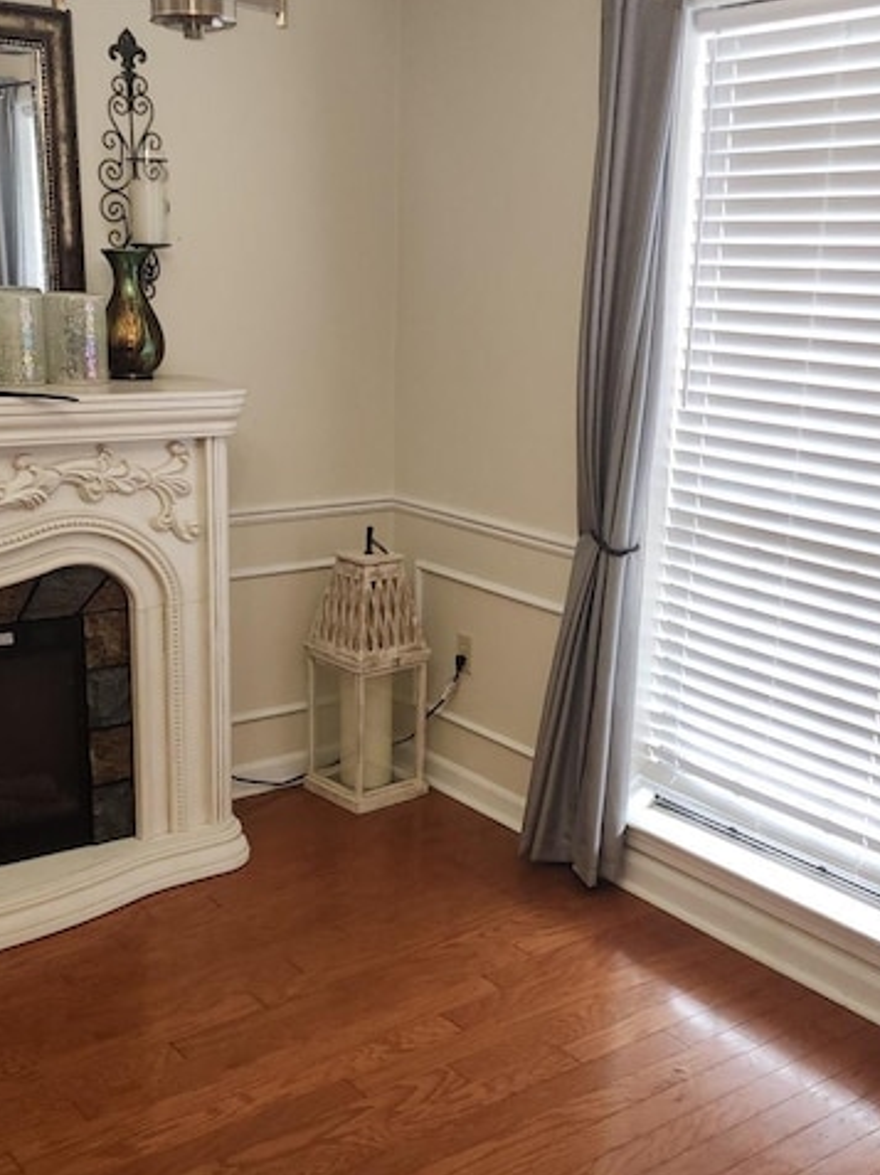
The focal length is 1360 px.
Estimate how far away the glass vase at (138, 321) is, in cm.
349.0
